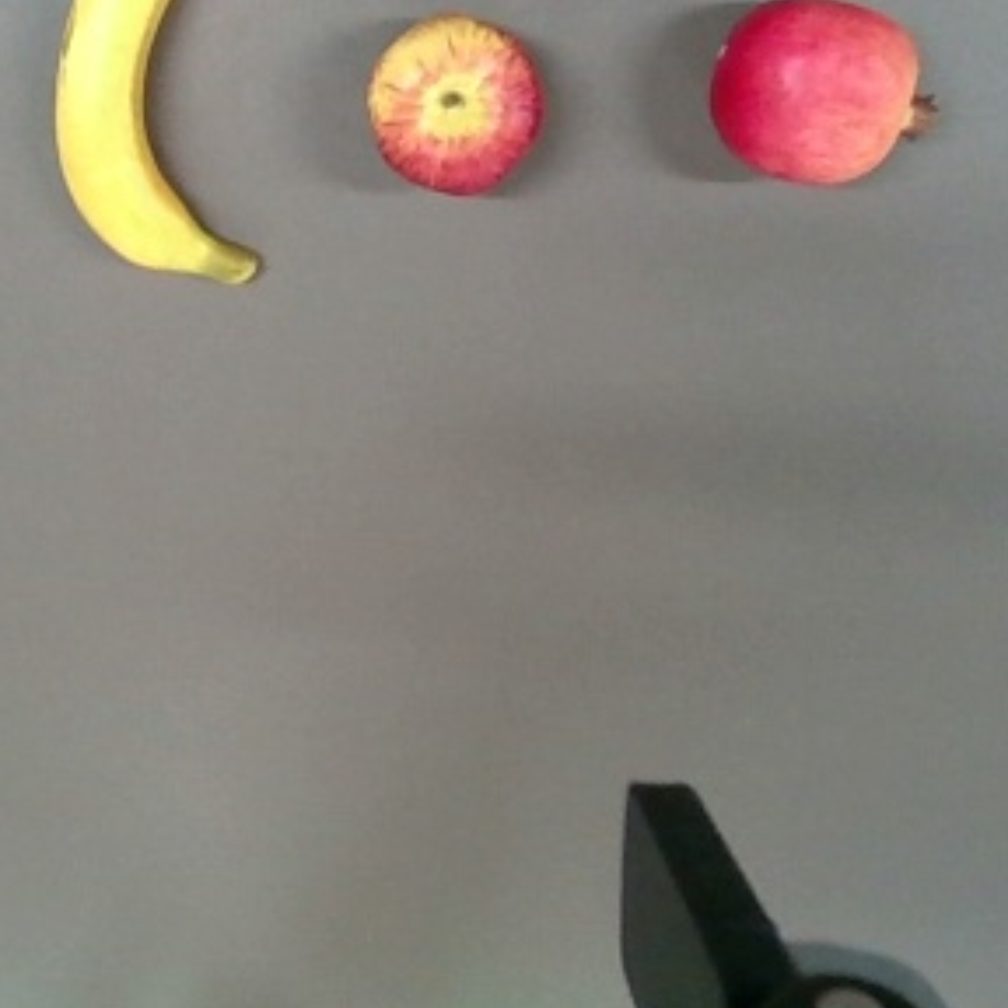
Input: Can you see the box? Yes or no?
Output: No
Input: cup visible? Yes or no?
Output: No
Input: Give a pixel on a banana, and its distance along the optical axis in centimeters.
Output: (127, 68), 57 centimeters
